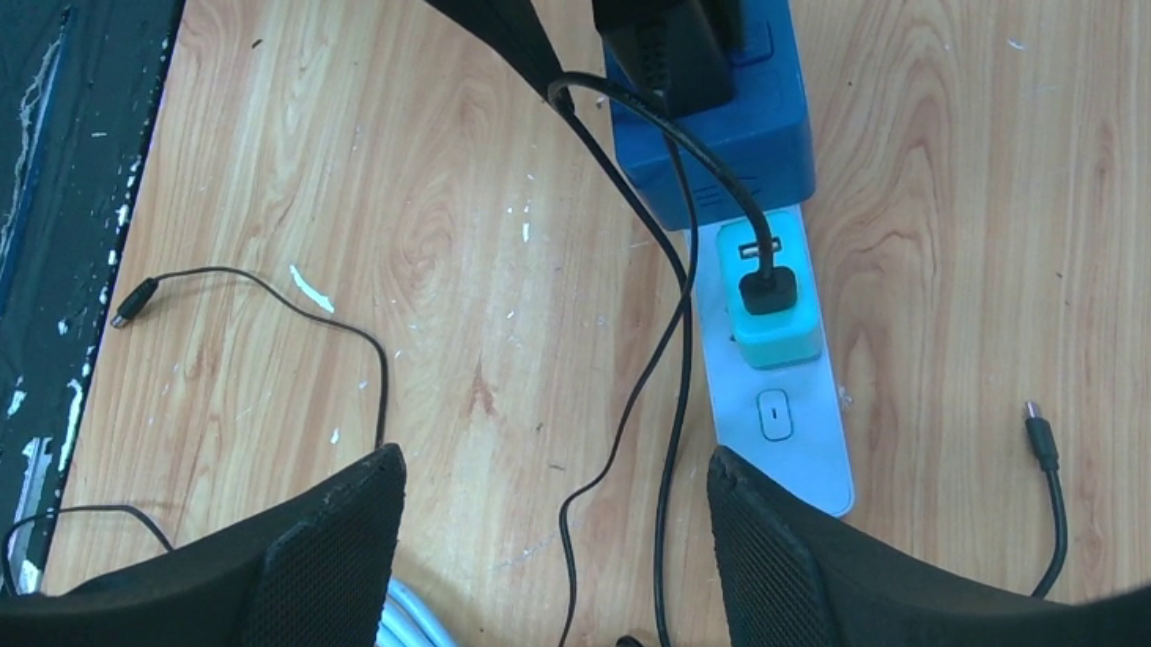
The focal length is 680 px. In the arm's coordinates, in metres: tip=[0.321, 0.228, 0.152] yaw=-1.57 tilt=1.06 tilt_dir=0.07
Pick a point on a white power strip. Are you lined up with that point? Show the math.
White power strip: pixel (802, 460)
Where the gripper would land if it went straight down: (610, 482)
Offset right in the image: about 0.071 m
Offset up in the image: about 0.006 m
Image right, in the arm's axes = (cos(yaw), sin(yaw)) = (cos(-1.57), sin(-1.57)) = (0.001, -1.000)
Image up, in the arm's axes = (-sin(yaw), cos(yaw)) = (1.000, 0.001)
Move = offset right * image right + offset up * image up = 0.071 * (0.001, -1.000) + 0.006 * (1.000, 0.001) = (0.006, -0.071) m
Target = tip + move = (0.321, 0.228) + (0.006, -0.071) = (0.327, 0.157) m
Distance to move = sqrt(0.006^2 + (-0.071)^2) = 0.071 m
Lined up (within 0.02 m)? 0.071 >= 0.02, so no
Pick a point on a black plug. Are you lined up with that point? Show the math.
Black plug: pixel (144, 292)
Where the gripper would land if it went straight down: (610, 482)
Offset right in the image: about -0.222 m
Offset up in the image: about 0.091 m
Image right, in the arm's axes = (cos(yaw), sin(yaw)) = (cos(-1.57), sin(-1.57)) = (0.001, -1.000)
Image up, in the arm's axes = (-sin(yaw), cos(yaw)) = (1.000, 0.001)
Move = offset right * image right + offset up * image up = -0.222 * (0.001, -1.000) + 0.091 * (1.000, 0.001) = (0.091, 0.222) m
Target = tip + move = (0.321, 0.228) + (0.091, 0.222) = (0.412, 0.450) m
Distance to move = sqrt(0.091^2 + 0.222^2) = 0.240 m
Lined up (within 0.02 m)? 0.240 >= 0.02, so no
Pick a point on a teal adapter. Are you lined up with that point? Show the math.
Teal adapter: pixel (780, 337)
Where the gripper would land if it went straight down: (610, 482)
Offset right in the image: about 0.061 m
Offset up in the image: about 0.043 m
Image right, in the arm's axes = (cos(yaw), sin(yaw)) = (cos(-1.57), sin(-1.57)) = (0.001, -1.000)
Image up, in the arm's axes = (-sin(yaw), cos(yaw)) = (1.000, 0.001)
Move = offset right * image right + offset up * image up = 0.061 * (0.001, -1.000) + 0.043 * (1.000, 0.001) = (0.043, -0.061) m
Target = tip + move = (0.321, 0.228) + (0.043, -0.061) = (0.364, 0.167) m
Distance to move = sqrt(0.043^2 + (-0.061)^2) = 0.075 m
Lined up (within 0.02 m)? 0.075 >= 0.02, so no
